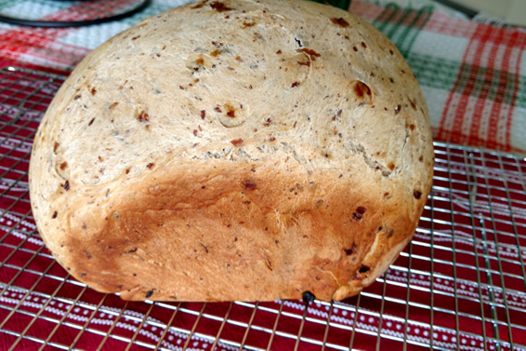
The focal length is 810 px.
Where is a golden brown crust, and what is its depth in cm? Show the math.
Position in the image: (233, 155)
Edge pixels: (30, 183), (428, 130)
Apparent size = sqrt((428 - 30)^2 + (183 - 130)^2) = 402 px
Physical size ≈ 17.0 cm
Depth = focal length * physical size / apparent size = 810 * 17.0 / 402 = 34.3 cm
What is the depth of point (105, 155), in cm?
33.6
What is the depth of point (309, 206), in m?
0.34
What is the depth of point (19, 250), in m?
0.38
